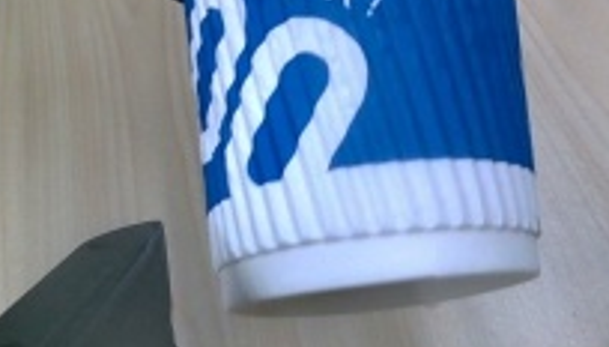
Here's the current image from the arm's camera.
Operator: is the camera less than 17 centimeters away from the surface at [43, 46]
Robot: no
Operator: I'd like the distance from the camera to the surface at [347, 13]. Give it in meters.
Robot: 0.095 meters
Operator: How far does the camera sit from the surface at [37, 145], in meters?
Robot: 0.256 meters
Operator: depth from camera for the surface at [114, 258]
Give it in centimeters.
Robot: 8.4 centimeters
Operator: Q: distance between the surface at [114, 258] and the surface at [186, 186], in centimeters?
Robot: 15.1 centimeters
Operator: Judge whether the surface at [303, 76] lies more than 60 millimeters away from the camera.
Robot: yes
